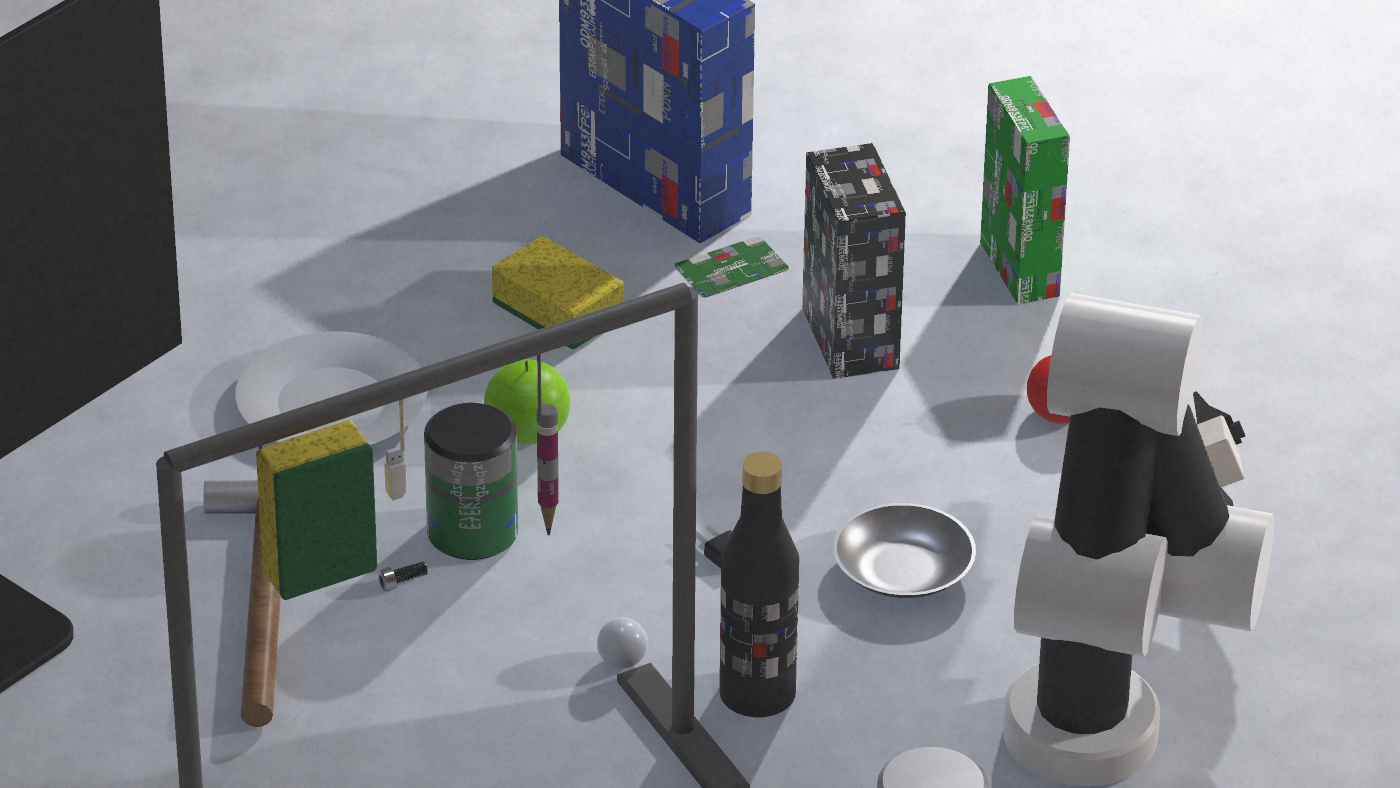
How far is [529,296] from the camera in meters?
4.50

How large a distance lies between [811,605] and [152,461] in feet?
1.87

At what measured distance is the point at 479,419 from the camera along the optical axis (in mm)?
4244

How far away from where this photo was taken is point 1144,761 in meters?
4.08

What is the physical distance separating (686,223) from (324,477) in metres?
0.95

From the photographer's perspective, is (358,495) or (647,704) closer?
(358,495)

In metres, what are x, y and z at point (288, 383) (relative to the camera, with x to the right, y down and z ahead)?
(-0.345, -0.009, 4.448)

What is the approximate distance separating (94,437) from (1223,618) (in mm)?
977

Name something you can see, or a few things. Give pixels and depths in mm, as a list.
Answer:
- USB stick (395,473): 3795 mm
- sponge (317,509): 3732 mm

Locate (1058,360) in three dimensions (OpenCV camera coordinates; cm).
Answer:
(26.7, -2.5, 395.1)

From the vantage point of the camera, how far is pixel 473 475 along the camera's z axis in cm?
421.8

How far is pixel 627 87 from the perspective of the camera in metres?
4.59

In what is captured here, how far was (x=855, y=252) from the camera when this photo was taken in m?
4.39

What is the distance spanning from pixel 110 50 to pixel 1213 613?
945 mm

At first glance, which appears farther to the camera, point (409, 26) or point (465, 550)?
point (409, 26)

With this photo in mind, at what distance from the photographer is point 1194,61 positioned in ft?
15.86

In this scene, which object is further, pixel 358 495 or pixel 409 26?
pixel 409 26

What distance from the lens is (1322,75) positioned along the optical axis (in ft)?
15.81
